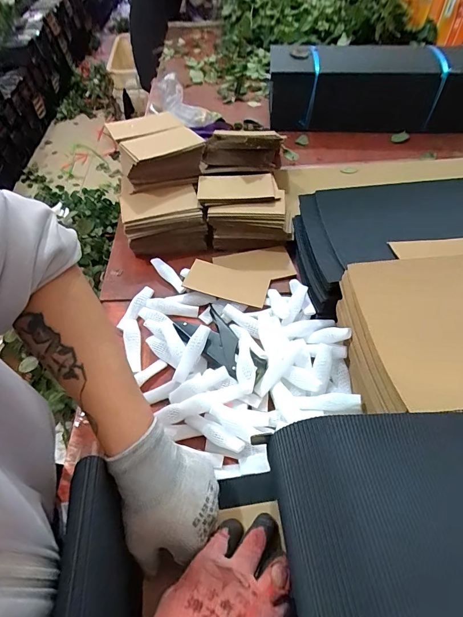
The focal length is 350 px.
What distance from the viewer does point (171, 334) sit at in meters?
0.540

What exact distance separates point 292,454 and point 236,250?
1.550ft

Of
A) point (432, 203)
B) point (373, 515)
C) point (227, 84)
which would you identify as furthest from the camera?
point (227, 84)

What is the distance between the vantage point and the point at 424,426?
28.8 centimetres

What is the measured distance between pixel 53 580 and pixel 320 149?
100.7cm

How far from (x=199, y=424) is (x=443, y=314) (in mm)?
377

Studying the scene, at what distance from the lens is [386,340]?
0.542 metres

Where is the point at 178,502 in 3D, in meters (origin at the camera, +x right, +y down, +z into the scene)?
(-0.046, 0.166, 0.300)

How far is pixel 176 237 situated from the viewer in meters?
0.680

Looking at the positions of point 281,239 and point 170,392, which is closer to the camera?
point 170,392

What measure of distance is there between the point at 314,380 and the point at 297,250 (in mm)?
268

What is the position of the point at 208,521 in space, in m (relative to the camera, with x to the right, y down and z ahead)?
(-0.021, 0.190, 0.312)

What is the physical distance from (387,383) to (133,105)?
2620 mm

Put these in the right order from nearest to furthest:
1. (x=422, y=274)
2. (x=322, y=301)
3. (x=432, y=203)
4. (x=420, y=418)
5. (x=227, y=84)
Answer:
1. (x=420, y=418)
2. (x=422, y=274)
3. (x=322, y=301)
4. (x=432, y=203)
5. (x=227, y=84)

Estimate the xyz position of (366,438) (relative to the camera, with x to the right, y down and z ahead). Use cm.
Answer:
(10.7, 10.2, 27.6)

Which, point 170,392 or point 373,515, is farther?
point 170,392

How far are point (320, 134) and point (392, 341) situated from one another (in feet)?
2.429

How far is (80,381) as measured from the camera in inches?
11.86

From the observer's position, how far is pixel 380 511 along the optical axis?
0.254 m

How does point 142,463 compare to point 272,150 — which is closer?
point 142,463

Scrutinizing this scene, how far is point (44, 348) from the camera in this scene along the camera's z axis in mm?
305

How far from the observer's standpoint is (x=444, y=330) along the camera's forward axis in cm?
51.3

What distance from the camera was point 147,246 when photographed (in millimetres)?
683
